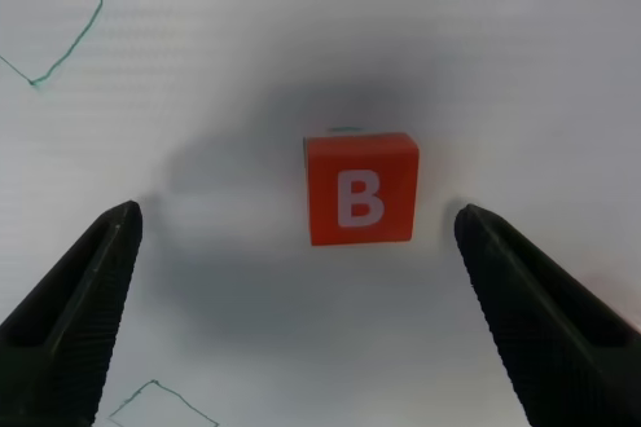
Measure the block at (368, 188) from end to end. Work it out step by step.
Physical span ≈ 2.9 cm
Endpoints: (308, 192), (415, 186)
Span in the image = √((415 − 308)² + (192 − 186)²) = 107 px
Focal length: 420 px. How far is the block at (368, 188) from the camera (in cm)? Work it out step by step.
Distance from the camera = focal length × physical span ÷ span in the image = 420 × 2.9 ÷ 107 = 11.4 cm
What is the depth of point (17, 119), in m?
0.125
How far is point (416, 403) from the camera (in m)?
0.181
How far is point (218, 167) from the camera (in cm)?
13.1
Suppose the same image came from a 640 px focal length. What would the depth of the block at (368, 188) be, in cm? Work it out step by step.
Distance from the camera = focal length × physical span ÷ span in the image = 640 × 2.9 ÷ 107 = 17.3 cm
